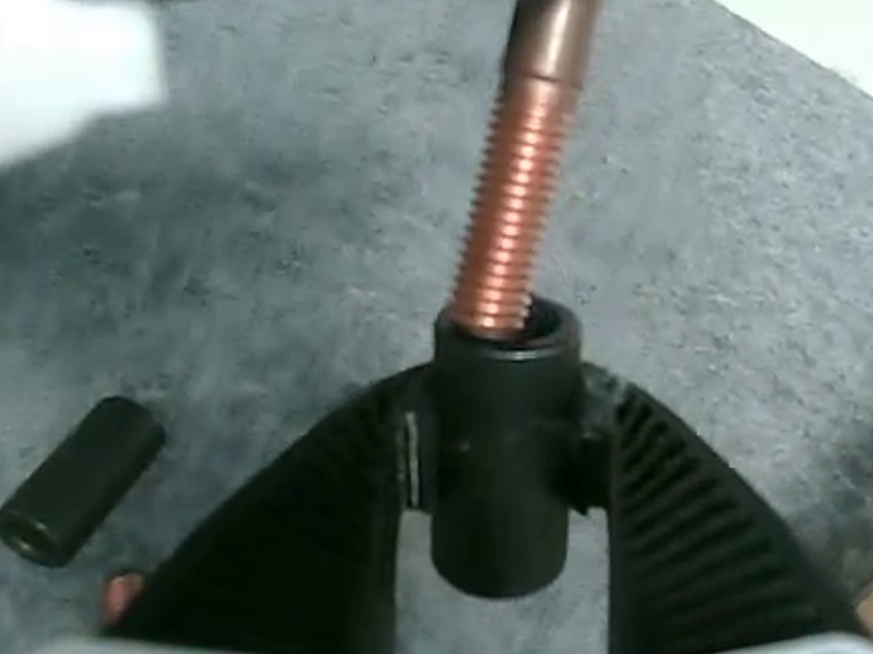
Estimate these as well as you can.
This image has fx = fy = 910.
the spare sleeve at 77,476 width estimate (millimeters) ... 17
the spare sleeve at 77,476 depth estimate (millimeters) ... 191
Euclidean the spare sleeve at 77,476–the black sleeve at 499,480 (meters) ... 0.120
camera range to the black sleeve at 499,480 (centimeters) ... 11.8
